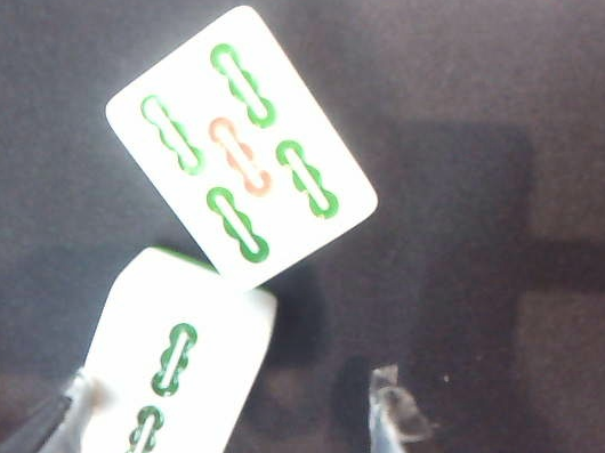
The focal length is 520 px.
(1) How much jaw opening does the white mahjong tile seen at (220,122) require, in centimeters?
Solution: 3.3
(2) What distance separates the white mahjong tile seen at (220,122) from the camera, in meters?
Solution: 0.093
